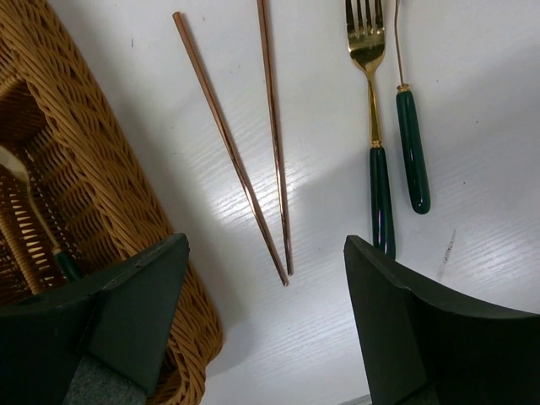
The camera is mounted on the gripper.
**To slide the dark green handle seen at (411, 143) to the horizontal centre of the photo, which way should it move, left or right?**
left

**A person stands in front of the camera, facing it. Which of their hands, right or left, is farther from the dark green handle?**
right

